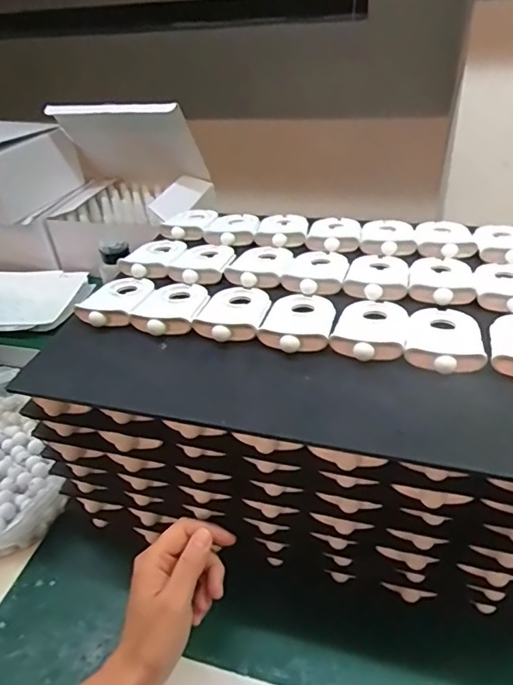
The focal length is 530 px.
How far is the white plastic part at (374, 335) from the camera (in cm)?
44.8
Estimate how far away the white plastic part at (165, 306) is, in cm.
49.4
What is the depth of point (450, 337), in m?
0.421
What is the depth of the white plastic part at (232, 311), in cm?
48.3
